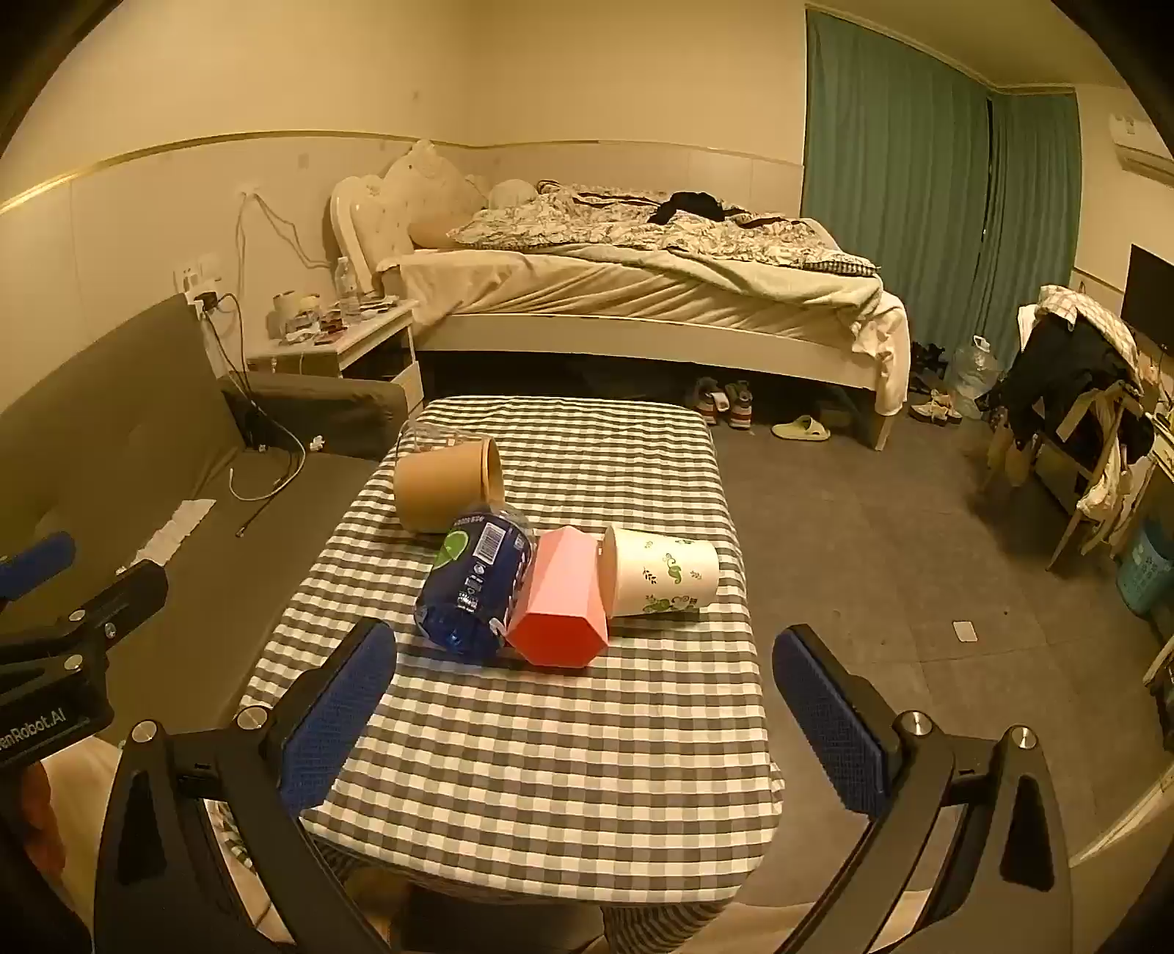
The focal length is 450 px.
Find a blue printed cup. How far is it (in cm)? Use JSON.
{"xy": [474, 584], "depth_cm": 29.5}
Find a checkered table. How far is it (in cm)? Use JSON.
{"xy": [558, 771], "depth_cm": 24.7}
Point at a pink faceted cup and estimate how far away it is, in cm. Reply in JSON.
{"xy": [562, 610], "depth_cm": 28.2}
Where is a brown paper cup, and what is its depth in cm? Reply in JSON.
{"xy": [445, 485], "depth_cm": 37.0}
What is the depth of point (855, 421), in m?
1.646
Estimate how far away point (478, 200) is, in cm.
216.8
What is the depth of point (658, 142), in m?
2.138
